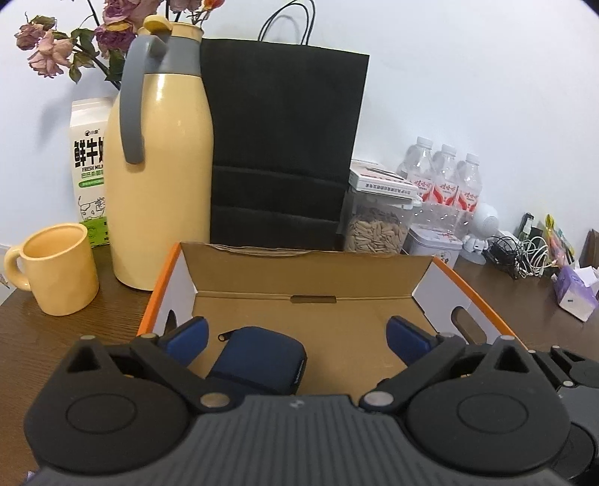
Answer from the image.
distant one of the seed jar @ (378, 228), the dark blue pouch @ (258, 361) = seed jar
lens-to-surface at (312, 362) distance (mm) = 256
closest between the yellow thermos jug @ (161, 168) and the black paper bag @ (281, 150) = yellow thermos jug
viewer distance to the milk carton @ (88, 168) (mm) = 310
